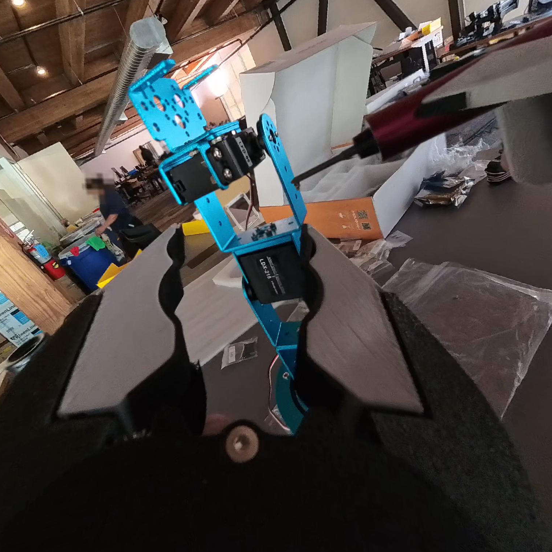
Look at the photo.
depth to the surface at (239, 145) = 5.5 inches.
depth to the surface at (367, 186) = 25.9 inches.
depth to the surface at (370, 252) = 20.0 inches.
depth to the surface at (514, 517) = 2.1 inches.
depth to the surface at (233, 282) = 23.4 inches.
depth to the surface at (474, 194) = 21.2 inches.
